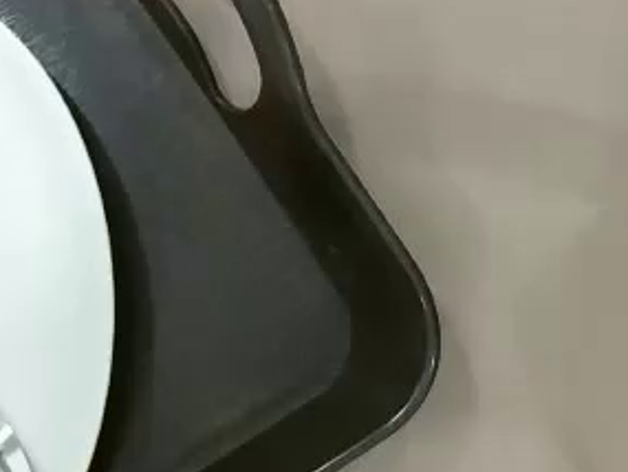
Query: What's the depth to the point at <219, 135>? Write numbers in words.
Result: Twenty-five centimetres.
Query: How far apart, point to point, are the point at <375, 51> and the point at <223, 179>? Write numbers in words.
Result: Six centimetres.
Query: What's the range from the camera to the point at <576, 142>? Write numbers in words.
Result: Twenty-five centimetres.
Query: What's the z-distance of the point at <223, 179> from the camera? Write numbers in words.
Result: Twenty-five centimetres.
Query: How far off is the point at <375, 51> from whoever took this picture? Write numbers in words.
Result: Twenty-six centimetres.
Query: Work out how far the point at <576, 142> is from the point at <355, 219>. Write numbers in words.
Result: Eight centimetres.
Query: quick q: the point at <408, 232> under 20 centimetres from the cam? Write 1 for yes and 0 for no.
Result: 0
